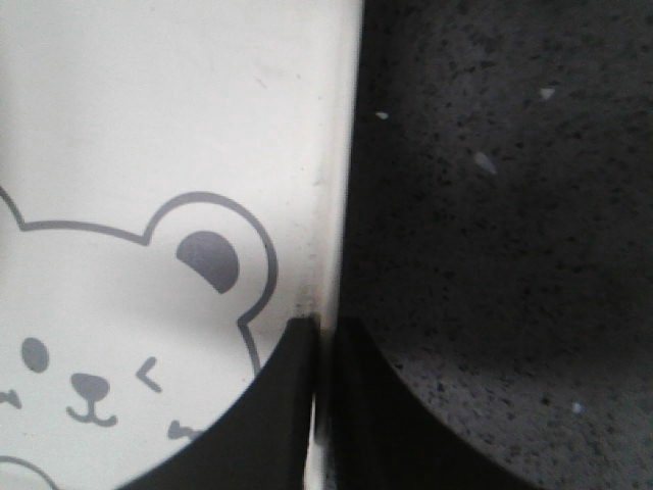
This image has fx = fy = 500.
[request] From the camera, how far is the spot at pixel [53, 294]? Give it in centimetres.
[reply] It's roughly 14.8cm from the lens.
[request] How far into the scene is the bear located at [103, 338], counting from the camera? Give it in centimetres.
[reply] 14.7cm from the camera.
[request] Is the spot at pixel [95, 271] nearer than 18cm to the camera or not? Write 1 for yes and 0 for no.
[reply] 1
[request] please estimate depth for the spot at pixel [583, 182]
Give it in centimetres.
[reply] Somewhere near 13.1cm.
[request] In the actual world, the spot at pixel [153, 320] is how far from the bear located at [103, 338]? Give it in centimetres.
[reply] Looks like 1.7cm.
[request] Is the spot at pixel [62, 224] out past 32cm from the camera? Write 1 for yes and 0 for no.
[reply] 0
